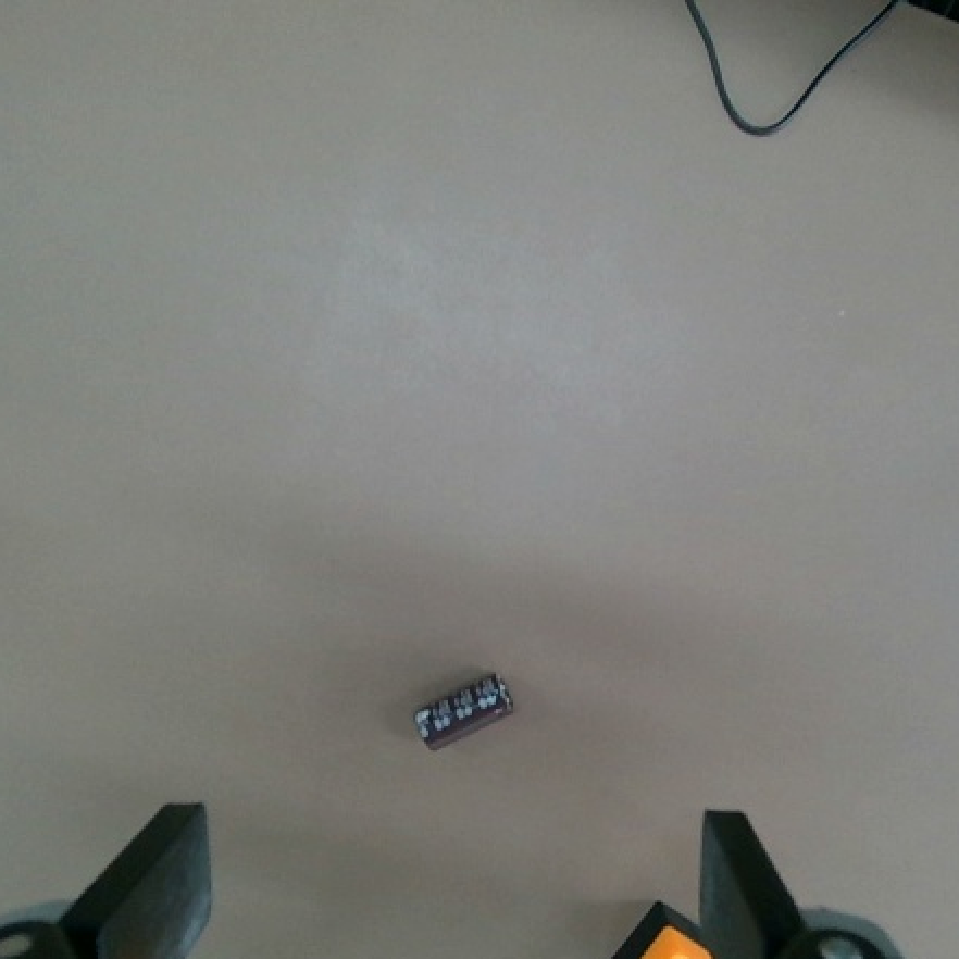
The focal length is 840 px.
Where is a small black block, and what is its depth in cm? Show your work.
Position in the image: (468, 710)
Edges: (417, 734), (507, 689)
Span in pixels = √((507 − 417)² + (734 − 689)²) = 101 px
Real span ≈ 6.6 cm
Distance from the camera = focal length × real span / span in pixels = 840 × 6.6 / 101 = 54.9 cm
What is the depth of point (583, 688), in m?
0.585
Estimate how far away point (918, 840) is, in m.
0.609
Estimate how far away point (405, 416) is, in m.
0.557
